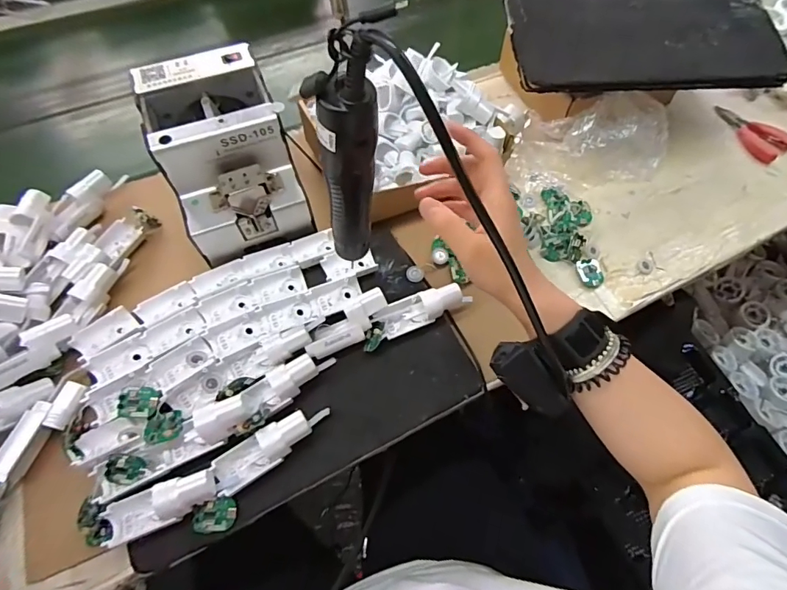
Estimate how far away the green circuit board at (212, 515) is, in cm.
40.8
